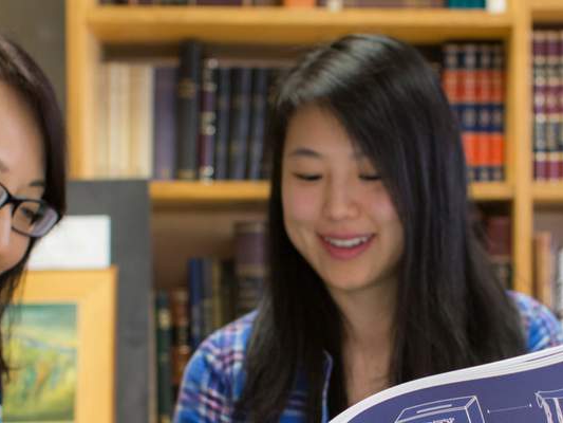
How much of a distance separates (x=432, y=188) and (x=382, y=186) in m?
0.07

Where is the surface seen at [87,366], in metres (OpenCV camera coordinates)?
(-0.33, 0.26, 1.95)

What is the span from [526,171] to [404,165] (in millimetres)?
766

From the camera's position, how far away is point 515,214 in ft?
7.06

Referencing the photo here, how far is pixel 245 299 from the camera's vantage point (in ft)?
7.24

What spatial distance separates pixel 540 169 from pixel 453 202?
771 mm

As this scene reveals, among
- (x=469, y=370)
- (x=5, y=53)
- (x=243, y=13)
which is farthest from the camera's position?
(x=243, y=13)

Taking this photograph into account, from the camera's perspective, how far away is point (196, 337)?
2.23 metres

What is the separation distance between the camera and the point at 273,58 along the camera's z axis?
2456mm

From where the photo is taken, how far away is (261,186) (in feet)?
7.12

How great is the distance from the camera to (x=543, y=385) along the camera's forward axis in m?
0.95

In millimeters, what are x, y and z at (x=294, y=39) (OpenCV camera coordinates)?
(27, -351, 2308)

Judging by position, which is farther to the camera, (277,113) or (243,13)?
(243,13)

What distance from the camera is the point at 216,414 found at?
1.58 meters

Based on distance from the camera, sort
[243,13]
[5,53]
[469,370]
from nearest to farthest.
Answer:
[469,370]
[5,53]
[243,13]

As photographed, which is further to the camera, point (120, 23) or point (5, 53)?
point (120, 23)

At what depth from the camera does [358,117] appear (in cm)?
144

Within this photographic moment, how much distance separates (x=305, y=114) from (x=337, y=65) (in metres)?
0.08

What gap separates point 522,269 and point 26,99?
112 centimetres

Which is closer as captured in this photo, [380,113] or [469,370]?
[469,370]

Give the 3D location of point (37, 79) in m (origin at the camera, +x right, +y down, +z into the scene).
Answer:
(-0.29, -0.16, 1.38)

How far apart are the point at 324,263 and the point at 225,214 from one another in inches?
39.5

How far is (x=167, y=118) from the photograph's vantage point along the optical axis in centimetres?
225
